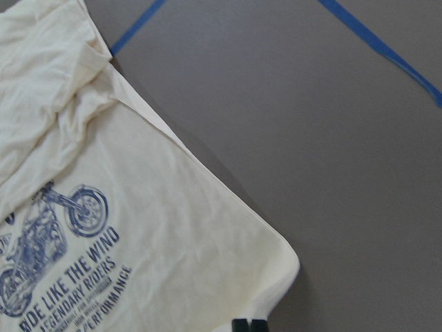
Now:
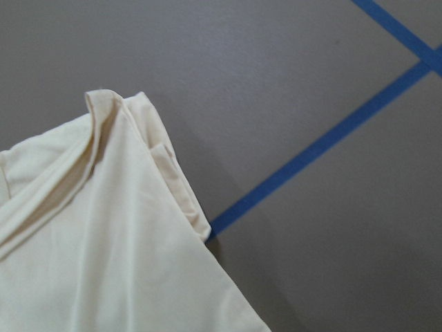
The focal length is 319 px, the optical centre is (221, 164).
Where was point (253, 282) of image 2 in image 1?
[137, 78]
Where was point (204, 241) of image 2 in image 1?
[108, 59]
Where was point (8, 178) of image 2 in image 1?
out of view
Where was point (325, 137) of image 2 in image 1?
out of view
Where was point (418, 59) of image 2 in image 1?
out of view
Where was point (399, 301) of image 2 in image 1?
[213, 72]
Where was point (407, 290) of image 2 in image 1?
[217, 66]
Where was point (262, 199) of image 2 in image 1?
[142, 30]
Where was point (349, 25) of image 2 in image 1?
out of view
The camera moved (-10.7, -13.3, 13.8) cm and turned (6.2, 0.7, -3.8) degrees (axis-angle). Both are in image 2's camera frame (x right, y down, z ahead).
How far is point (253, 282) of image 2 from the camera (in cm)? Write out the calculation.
In image 1: (137, 78)
Lens distortion: small
With the camera's turn undone = (137, 78) rotated by (-6.2, -0.7, 3.8) degrees = (140, 109)
Parallax in y = 109 - 282 = -173 px
Pixels from centre = 109 - 164 = -55 px
Depth = (focal length * move down - pixels from centre * move ahead) / parallax = (319 * (-13.3) - (-55) * 13.8) / (-173) = (-4242.7 - (-759)) / (-173) = -3483.7 / (-173) = 20.1 cm
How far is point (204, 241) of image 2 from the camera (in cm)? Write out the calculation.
In image 1: (108, 59)
Lens distortion: small
With the camera's turn undone = (108, 59) rotated by (-6.2, -0.7, 3.8) degrees = (113, 89)
Parallax in y = 89 - 241 = -152 px
Pixels from centre = 89 - 164 = -75 px
Depth = (focal length * move down - pixels from centre * move ahead) / parallax = (319 * (-13.3) - (-75) * 13.8) / (-152) = (-4242.7 - (-1035)) / (-152) = -3207.7 / (-152) = 21.1 cm
